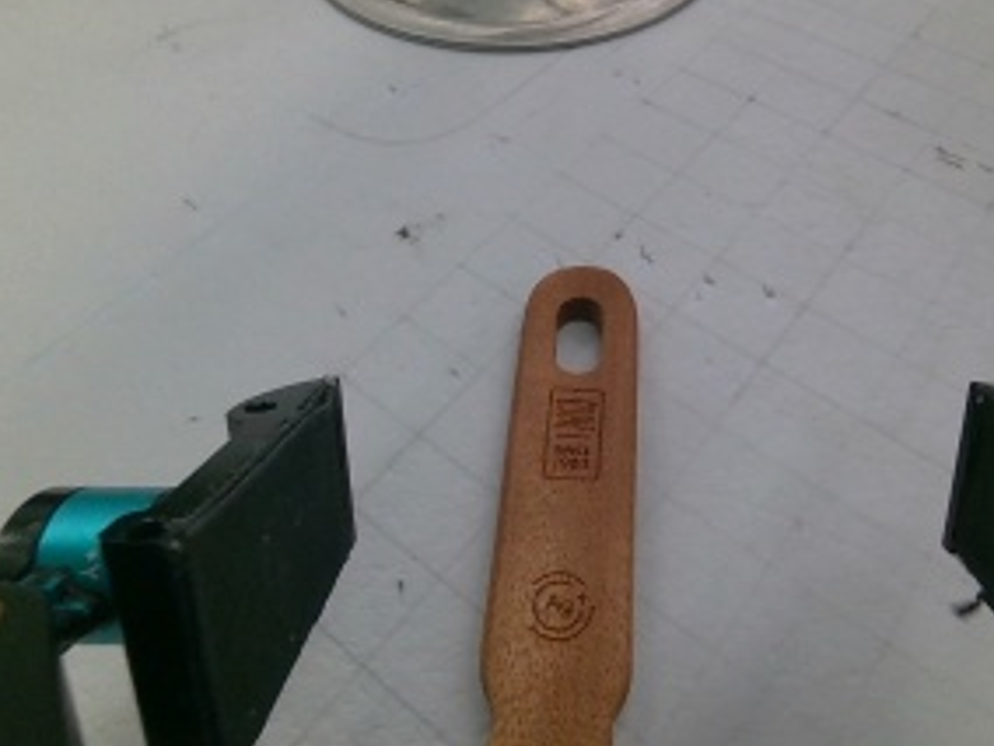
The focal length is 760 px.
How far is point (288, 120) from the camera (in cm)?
21.2
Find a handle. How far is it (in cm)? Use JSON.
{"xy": [554, 642], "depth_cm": 12.7}
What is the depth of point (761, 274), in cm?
18.2
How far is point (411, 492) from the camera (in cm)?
15.0
